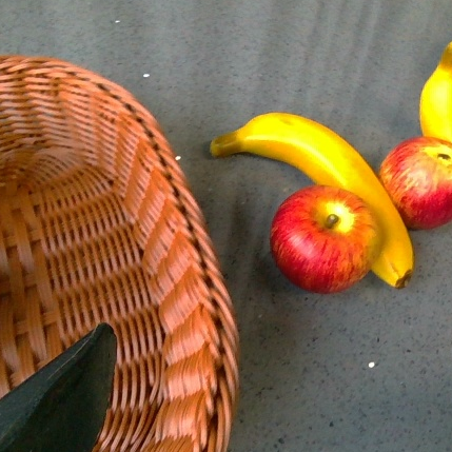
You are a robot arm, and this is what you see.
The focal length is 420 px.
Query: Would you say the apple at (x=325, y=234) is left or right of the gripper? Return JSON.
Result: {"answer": "right"}
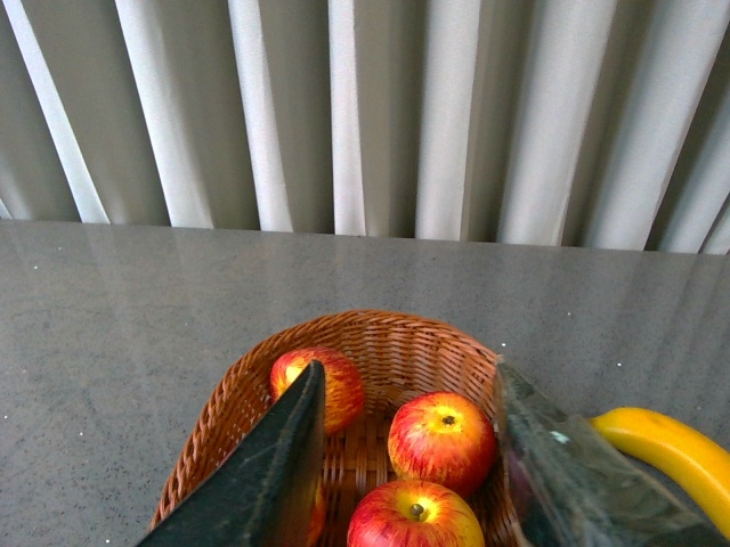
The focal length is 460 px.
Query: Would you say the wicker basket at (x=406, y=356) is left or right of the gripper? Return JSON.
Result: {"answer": "right"}
